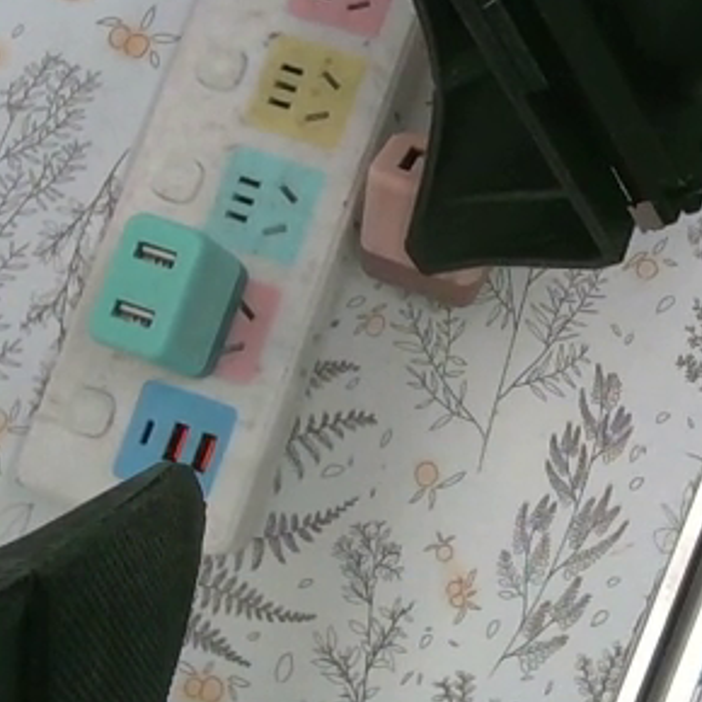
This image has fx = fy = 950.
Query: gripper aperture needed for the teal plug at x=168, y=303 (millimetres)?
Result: I'd say 42 millimetres.
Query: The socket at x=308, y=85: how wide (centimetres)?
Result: My estimate is 3.4 centimetres.
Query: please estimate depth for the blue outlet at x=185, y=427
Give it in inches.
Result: It's roughly 12.3 inches from the lens.
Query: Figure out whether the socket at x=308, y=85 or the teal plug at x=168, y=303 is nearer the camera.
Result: The teal plug is nearer the lens.
